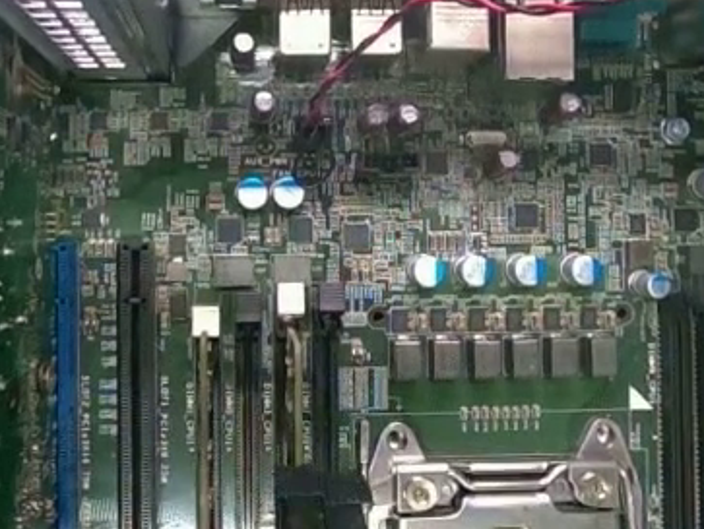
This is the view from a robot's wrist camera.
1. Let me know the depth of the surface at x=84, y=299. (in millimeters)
196
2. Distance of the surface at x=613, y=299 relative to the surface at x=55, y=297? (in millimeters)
147
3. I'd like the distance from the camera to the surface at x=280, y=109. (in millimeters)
201
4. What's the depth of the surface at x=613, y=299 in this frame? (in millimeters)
216
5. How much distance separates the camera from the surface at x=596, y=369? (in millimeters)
209
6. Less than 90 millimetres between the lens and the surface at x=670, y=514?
No.
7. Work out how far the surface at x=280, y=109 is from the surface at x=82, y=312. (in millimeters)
75
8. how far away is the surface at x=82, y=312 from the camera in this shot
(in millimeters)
196
